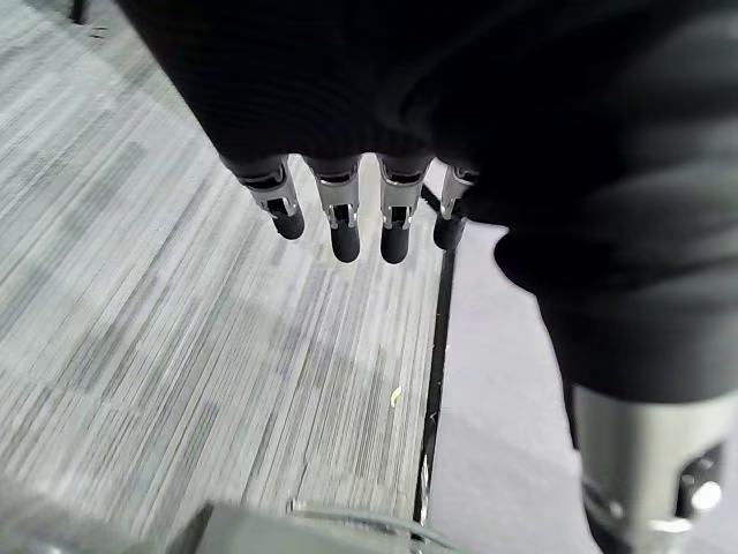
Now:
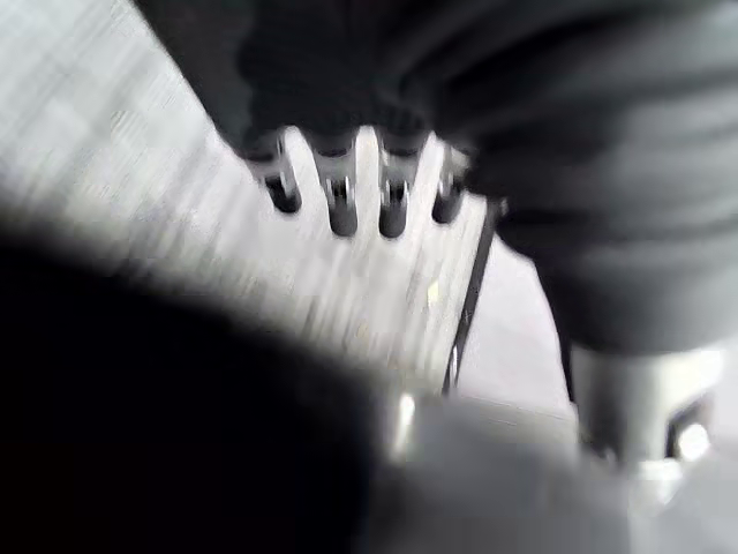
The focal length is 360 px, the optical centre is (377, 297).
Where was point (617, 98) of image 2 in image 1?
on the gripper
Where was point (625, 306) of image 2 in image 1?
on the gripper
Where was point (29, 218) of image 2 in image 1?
out of view
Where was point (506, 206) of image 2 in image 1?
on the gripper
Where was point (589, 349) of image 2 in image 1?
on the gripper
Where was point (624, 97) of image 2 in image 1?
on the gripper
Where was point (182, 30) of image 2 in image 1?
on the gripper
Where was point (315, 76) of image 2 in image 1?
on the gripper
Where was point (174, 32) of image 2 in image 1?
on the gripper
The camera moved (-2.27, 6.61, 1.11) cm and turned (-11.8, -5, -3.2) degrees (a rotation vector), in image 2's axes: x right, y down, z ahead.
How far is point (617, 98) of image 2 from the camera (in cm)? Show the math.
Match in image 1: it moves with the camera, so can't triangulate
Estimated depth ≈ 4.8 cm
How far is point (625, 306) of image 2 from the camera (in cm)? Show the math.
Match in image 1: it moves with the camera, so can't triangulate
Estimated depth ≈ 6.2 cm
